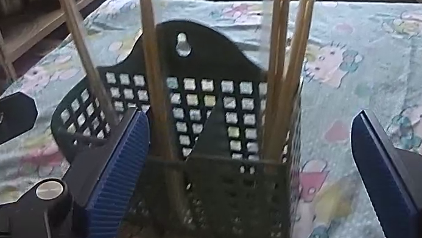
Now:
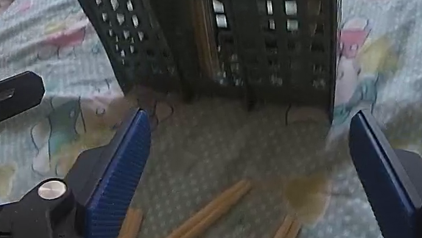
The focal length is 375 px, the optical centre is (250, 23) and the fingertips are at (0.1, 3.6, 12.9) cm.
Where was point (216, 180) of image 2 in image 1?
out of view
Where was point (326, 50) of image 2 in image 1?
[282, 206]
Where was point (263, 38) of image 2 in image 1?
[226, 189]
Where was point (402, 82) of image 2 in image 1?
[352, 227]
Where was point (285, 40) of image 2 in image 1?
[246, 194]
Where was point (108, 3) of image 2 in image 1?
[86, 147]
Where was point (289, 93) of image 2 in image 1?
out of view
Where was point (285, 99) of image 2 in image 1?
out of view
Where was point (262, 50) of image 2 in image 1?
[225, 200]
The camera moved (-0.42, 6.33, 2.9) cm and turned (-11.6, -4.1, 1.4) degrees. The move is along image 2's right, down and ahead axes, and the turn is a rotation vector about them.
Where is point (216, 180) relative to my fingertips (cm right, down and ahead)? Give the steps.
Match in image 1: out of view, so can't triangulate
Depth by eye ~ 21.6 cm
Right of the camera ~ -2.1 cm
Down from the camera ~ 9.6 cm
From the fingertips = (right, down, depth) - fingertips = (-2.1, 9.6, 21.6) - (0.1, 3.6, 12.9) = (-2.2, 6.0, 8.7) cm
Between the fingers? no
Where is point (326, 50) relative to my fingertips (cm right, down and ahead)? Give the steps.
Match in image 1: (282, 206)
Lens distortion: too large to triangulate
Depth by eye ~ 21.7 cm
Right of the camera = (x - centre x) * depth / focal length = (326 - 250) * 21.7 / 375 = 4.4 cm
Down from the camera = (y - centre y) * depth / focal length = (50 - 23) * 21.7 / 375 = 1.6 cm
From the fingertips = (right, down, depth) - fingertips = (4.4, 1.6, 21.7) - (0.1, 3.6, 12.9) = (4.3, -2.0, 8.8) cm
Between the fingers? no
